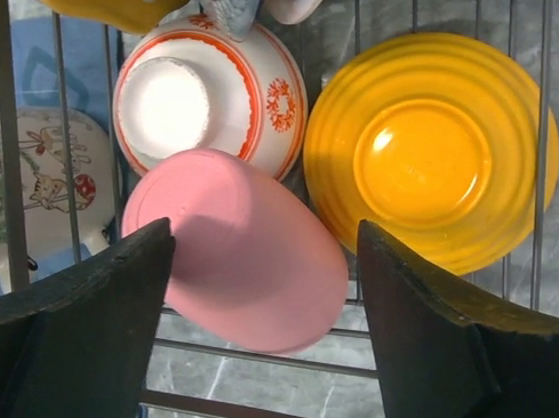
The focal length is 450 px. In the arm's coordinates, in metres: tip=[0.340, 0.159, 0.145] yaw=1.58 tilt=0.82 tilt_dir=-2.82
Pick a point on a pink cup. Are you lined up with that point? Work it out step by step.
Pink cup: pixel (258, 275)
Where the gripper would land if it went straight down: (270, 226)
Offset right in the picture ≈ -0.006 m
Offset up in the picture ≈ -0.020 m
Picture right, in the arm's axes = (cos(yaw), sin(yaw)) = (cos(1.58), sin(1.58)) = (-0.009, 1.000)
Picture up, in the arm's axes = (-sin(yaw), cos(yaw)) = (-1.000, -0.009)
Move = offset right · picture right + offset up · picture up = -0.006 · (-0.009, 1.000) + (-0.020) · (-1.000, -0.009) = (0.020, -0.006) m
Goal = tip + move = (0.340, 0.159) + (0.020, -0.006) = (0.360, 0.153) m
Distance to move = √(0.020² + (-0.006)²) = 0.021 m
Lined up (within 0.02 m)? 0.021 ≥ 0.02, so no
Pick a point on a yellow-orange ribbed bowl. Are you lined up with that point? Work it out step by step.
Yellow-orange ribbed bowl: pixel (421, 137)
Where the gripper would land if it went straight down: (270, 226)
Offset right in the picture ≈ 0.048 m
Offset up in the picture ≈ 0.030 m
Picture right, in the arm's axes = (cos(yaw), sin(yaw)) = (cos(1.58), sin(1.58)) = (-0.009, 1.000)
Picture up, in the arm's axes = (-sin(yaw), cos(yaw)) = (-1.000, -0.009)
Move = offset right · picture right + offset up · picture up = 0.048 · (-0.009, 1.000) + 0.030 · (-1.000, -0.009) = (-0.030, 0.048) m
Goal = tip + move = (0.340, 0.159) + (-0.030, 0.048) = (0.310, 0.207) m
Distance to move = √((-0.030)² + 0.048²) = 0.057 m
Lined up (within 0.02 m)? 0.057 ≥ 0.02, so no
